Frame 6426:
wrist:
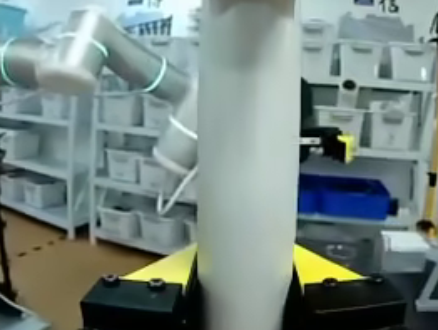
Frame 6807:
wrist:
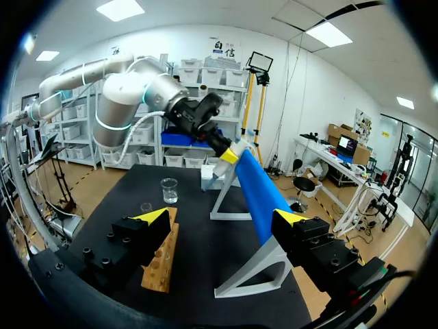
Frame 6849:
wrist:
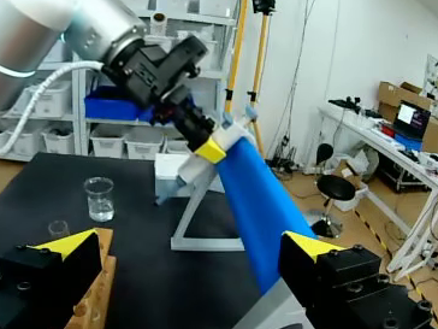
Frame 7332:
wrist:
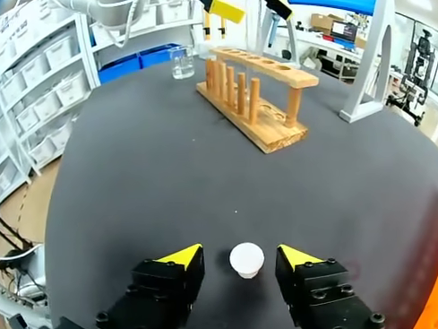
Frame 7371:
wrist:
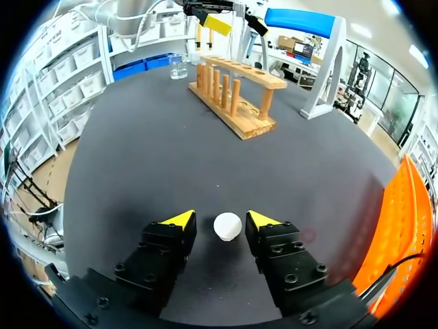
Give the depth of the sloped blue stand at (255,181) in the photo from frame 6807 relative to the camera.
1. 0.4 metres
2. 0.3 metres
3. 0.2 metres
2.
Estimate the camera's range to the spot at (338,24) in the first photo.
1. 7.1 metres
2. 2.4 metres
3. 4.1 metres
2.
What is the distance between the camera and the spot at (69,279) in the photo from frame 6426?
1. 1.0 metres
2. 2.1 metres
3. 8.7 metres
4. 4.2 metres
2.
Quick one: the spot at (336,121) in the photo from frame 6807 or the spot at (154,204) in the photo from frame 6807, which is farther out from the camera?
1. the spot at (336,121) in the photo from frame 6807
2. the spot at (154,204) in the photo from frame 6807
1.
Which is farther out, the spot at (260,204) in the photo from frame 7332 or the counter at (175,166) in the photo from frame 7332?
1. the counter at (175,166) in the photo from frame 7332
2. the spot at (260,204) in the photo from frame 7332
1.
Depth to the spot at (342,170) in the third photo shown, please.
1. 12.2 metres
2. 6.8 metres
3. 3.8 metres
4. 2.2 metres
4.
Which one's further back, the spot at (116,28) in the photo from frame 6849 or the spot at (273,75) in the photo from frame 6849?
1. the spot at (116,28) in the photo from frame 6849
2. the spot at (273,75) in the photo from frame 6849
2.
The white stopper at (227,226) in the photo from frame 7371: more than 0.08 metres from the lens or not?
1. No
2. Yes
2.
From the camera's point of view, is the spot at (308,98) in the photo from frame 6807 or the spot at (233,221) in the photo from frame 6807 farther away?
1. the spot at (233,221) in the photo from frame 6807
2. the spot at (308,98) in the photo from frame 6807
2.
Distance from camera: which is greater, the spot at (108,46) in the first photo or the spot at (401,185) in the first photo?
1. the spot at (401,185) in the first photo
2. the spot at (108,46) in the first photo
1.
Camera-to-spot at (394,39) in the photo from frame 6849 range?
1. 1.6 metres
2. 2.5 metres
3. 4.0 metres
2.
